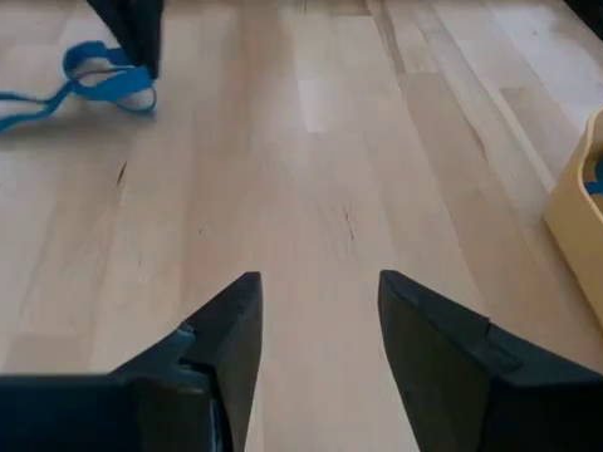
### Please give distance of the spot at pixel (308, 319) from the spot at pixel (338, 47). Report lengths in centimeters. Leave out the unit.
29.8

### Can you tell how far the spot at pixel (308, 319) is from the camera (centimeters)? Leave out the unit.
24.3

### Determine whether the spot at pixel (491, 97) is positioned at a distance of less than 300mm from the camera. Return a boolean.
false

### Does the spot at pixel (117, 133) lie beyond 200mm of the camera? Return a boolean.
true

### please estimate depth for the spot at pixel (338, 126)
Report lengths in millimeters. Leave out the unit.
347

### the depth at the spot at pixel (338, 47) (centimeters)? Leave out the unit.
41.9

